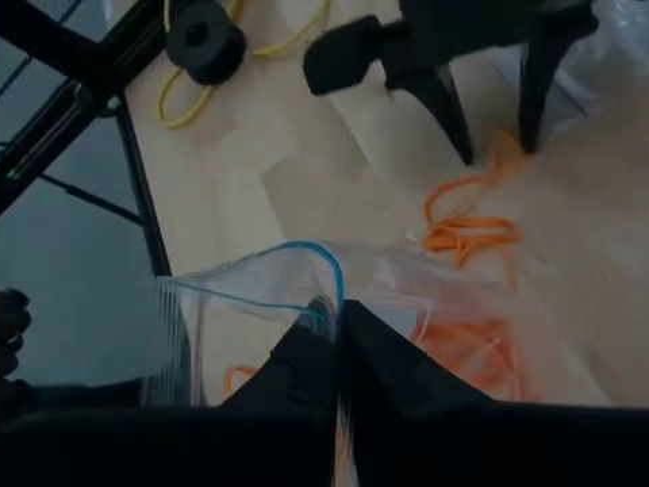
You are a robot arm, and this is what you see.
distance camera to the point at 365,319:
9cm
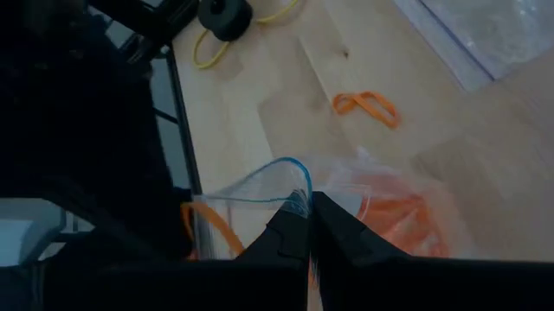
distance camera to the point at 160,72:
49cm
